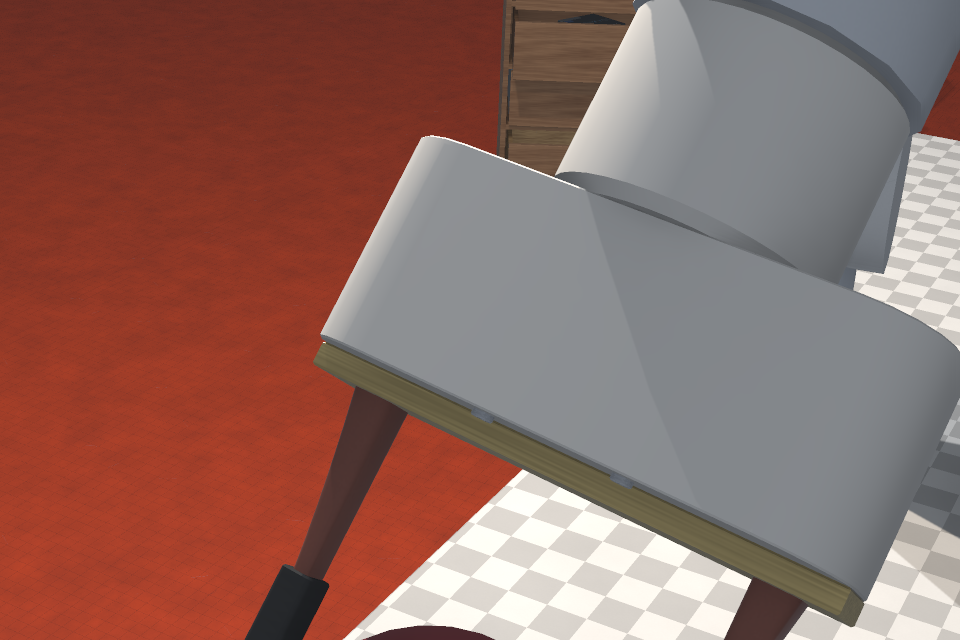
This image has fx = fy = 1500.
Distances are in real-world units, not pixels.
The estimated distance from the point at (24, 305) to the point at (319, 478) is 744 mm.
Of the point at (24, 305) and the point at (645, 57), the one sitting further away is the point at (24, 305).
Between the point at (688, 233) and the point at (388, 180), the one more in the foreground is the point at (688, 233).
Measured point to point, the point at (391, 293) and the point at (388, 180) are 2793 mm apart.
